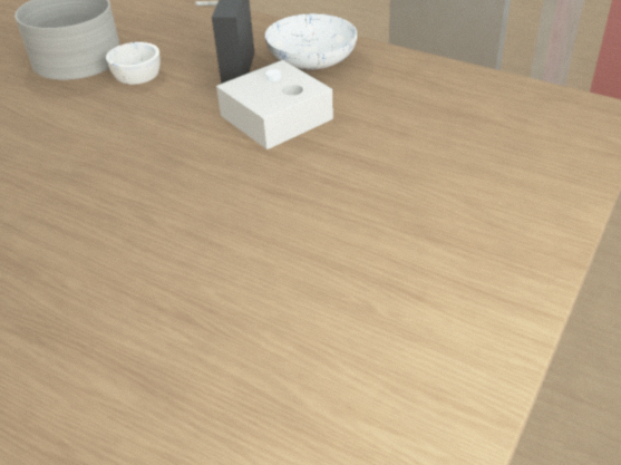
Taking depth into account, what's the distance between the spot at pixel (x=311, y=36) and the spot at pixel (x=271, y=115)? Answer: 28.2 cm
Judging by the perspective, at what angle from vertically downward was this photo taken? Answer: 49 degrees
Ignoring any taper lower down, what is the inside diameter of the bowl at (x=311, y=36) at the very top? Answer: 13.1 cm
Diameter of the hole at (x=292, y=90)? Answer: 2.8 cm
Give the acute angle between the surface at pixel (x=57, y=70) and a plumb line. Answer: 0 degrees
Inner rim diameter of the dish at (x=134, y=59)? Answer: 6.5 cm
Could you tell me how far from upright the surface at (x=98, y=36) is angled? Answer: 0 degrees
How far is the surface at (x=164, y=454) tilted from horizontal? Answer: 0 degrees
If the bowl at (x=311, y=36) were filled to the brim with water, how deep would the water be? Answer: 3.9 cm
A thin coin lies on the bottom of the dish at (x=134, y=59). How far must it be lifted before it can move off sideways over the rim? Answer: 2.9 cm
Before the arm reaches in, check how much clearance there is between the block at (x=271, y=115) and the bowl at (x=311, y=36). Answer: 2.7 cm
